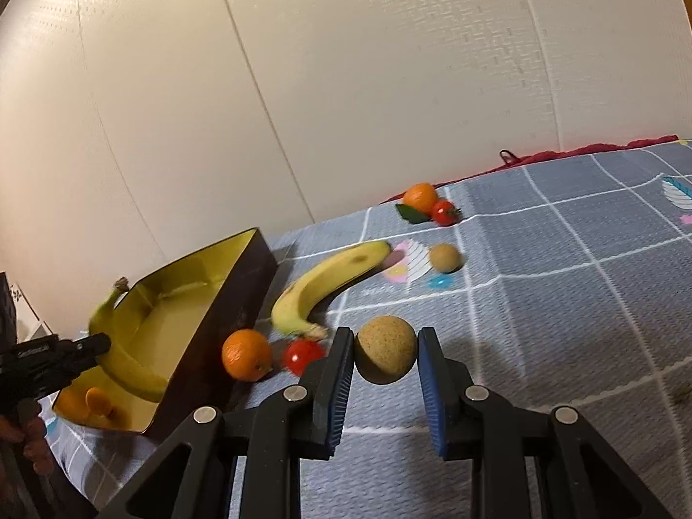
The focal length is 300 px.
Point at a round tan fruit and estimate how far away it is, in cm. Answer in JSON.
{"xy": [385, 349], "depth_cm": 11.1}
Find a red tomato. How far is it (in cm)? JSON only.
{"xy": [303, 354], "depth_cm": 18.8}
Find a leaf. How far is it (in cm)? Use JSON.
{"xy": [413, 214], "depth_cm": 32.5}
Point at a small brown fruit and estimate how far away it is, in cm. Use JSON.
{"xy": [444, 257], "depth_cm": 23.9}
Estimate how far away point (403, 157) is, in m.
0.410
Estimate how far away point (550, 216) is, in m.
0.263
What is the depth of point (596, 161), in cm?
31.5
